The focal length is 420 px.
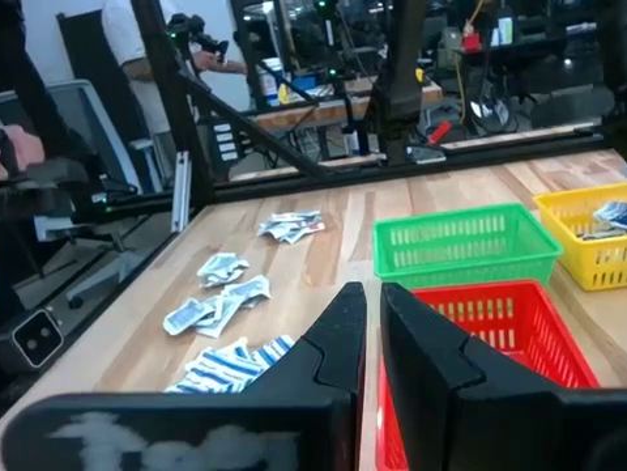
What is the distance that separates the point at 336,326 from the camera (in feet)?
0.264

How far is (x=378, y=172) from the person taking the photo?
743mm

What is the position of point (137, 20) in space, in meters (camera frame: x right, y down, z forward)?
(-0.271, -0.333, 0.671)

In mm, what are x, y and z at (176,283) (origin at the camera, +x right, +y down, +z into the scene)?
(-166, 58, 529)

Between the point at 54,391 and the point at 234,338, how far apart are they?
157 millimetres

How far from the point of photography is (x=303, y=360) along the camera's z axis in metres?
0.067

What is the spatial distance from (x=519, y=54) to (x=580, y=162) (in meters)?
3.990

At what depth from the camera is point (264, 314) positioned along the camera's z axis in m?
0.428

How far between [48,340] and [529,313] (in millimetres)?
426

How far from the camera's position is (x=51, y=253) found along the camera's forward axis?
3.050 m

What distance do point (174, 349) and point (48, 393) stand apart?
0.106 metres

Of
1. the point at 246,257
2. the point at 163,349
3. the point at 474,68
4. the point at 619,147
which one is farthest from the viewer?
the point at 474,68

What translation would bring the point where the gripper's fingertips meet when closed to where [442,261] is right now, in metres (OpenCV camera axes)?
(0.119, 0.008, 0.333)

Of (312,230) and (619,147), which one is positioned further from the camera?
(312,230)

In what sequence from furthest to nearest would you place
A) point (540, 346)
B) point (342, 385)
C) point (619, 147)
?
point (619, 147) > point (540, 346) > point (342, 385)

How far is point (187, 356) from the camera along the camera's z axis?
1.264ft

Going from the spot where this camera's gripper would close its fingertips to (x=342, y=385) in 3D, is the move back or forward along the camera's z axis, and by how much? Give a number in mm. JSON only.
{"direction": "back", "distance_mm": 49}

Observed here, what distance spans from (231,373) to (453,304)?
177 mm

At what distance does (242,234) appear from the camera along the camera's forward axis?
25.04 inches

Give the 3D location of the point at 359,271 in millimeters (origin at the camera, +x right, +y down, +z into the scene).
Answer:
(52, 40, 470)

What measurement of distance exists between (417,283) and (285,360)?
0.287m

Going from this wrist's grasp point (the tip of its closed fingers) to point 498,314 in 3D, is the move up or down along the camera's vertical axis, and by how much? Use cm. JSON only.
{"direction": "down", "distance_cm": 3.9}

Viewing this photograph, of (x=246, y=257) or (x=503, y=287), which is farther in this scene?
(x=246, y=257)

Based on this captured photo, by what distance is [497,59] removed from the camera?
394.4cm

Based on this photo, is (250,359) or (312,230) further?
(312,230)

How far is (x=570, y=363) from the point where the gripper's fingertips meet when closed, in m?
0.178

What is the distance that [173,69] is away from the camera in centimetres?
70.2
